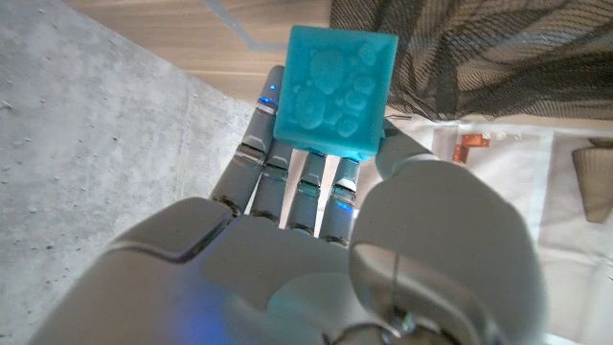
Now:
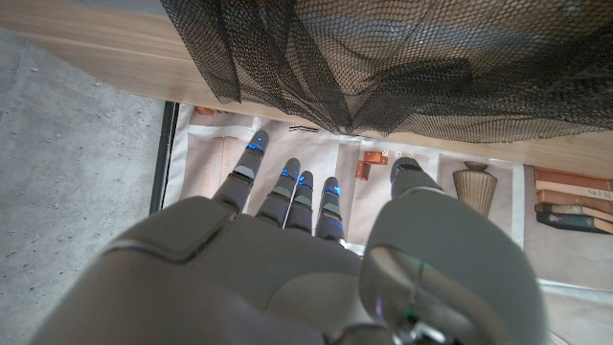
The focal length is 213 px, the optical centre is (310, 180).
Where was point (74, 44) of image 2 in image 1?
[225, 74]
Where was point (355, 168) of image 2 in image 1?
[452, 152]
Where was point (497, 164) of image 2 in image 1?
out of view
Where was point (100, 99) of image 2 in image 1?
[226, 109]
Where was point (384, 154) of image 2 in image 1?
[485, 136]
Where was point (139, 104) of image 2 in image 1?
[246, 109]
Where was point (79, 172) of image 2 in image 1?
[218, 167]
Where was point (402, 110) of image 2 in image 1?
[524, 98]
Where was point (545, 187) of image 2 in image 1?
out of view
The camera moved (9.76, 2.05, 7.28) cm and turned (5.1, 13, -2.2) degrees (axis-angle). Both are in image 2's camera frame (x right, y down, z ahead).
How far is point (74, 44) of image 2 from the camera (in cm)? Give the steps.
Match in image 1: (225, 74)
Lens distortion: small, but non-square pixels can throw off triangulation
Depth ~ 31.7 cm
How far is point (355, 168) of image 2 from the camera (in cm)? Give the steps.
Match in image 1: (452, 152)
Lens distortion: small
With the camera's turn undone = (452, 152) rotated by (-5.1, -13, 2.2) degrees = (390, 177)
Parallax in x = 390 - 355 = 35 px
Pixels from centre = 390 - 310 = 80 px
Depth = (focal length * move right - pixels from centre * move ahead) / parallax = (213 * 9.76 - 80 * 7.28) / 35 = (2078.88 - 582.4) / 35 = 1496.48 / 35 = 42.8 cm
